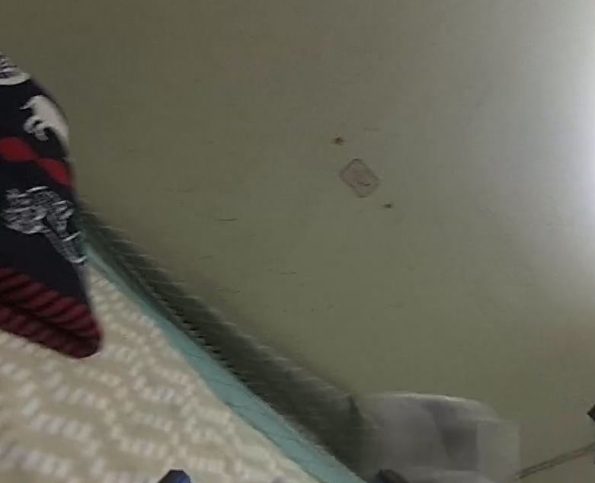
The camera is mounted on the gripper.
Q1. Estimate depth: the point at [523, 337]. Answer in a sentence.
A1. The camera is 60.1 centimetres from the point at [523, 337].

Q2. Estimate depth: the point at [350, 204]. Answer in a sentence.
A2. The camera is 54.3 centimetres from the point at [350, 204].

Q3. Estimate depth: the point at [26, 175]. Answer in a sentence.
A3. The camera is 31.6 centimetres from the point at [26, 175].

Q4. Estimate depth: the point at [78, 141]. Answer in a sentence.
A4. The camera is 48.7 centimetres from the point at [78, 141].

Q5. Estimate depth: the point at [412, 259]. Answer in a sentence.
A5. The camera is 56.4 centimetres from the point at [412, 259].

